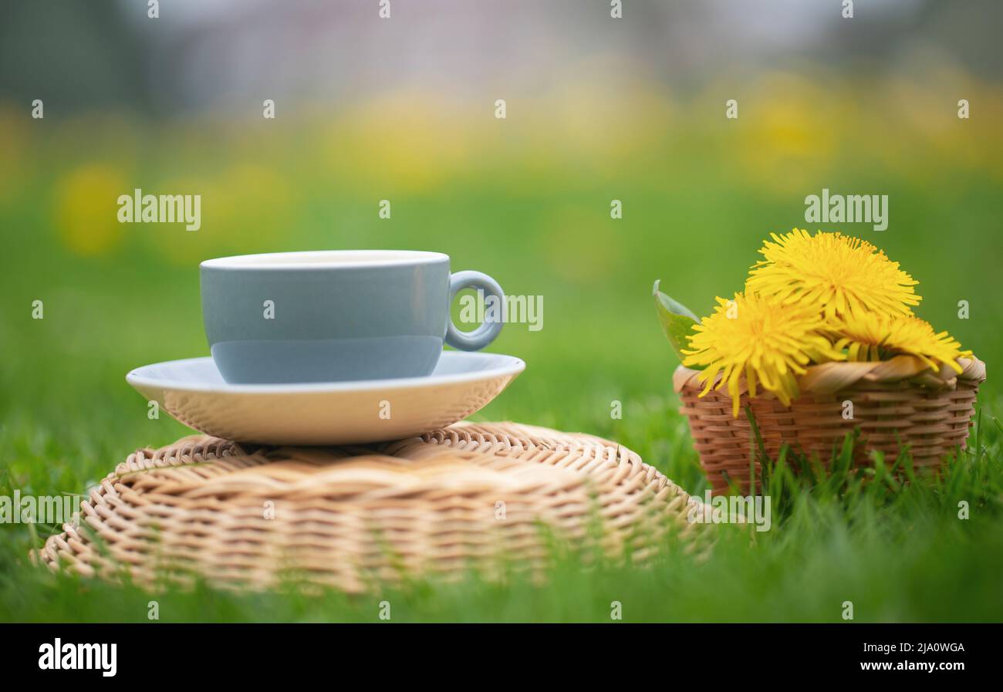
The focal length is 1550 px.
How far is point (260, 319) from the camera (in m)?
0.605
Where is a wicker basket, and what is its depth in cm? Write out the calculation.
Location: (821, 415)
Opposite edges: (691, 430), (974, 400)
Size in the image = sqrt((974 - 691)^2 + (430 - 400)^2) = 285 px
Real size ≈ 12.0 cm
Distance from the camera = focal length * real size / size in the image = 1550 * 12.0 / 285 = 65.3 cm
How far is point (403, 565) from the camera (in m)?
0.550
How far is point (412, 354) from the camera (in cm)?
62.0
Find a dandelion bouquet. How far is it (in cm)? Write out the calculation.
Location: (819, 352)
Opposite edges: (669, 340), (982, 370)
Size in the image = sqrt((982 - 669)^2 + (370 - 340)^2) = 314 px
Real size ≈ 13.3 cm
Distance from the camera = focal length * real size / size in the image = 1550 * 13.3 / 314 = 65.7 cm
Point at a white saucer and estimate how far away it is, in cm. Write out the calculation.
Location: (327, 400)
Opposite edges: (140, 393), (522, 369)
Size in the image = sqrt((522 - 140)^2 + (393 - 369)^2) = 383 px
Real size ≈ 14.6 cm
Distance from the camera = focal length * real size / size in the image = 1550 * 14.6 / 383 = 59.1 cm
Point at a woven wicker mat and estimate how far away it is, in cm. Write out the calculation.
Location: (373, 508)
Opposite edges: (42, 548), (689, 498)
Size in the image = sqrt((689 - 42)^2 + (548 - 498)^2) = 649 px
Real size ≈ 24.1 cm
Distance from the camera = focal length * real size / size in the image = 1550 * 24.1 / 649 = 57.6 cm
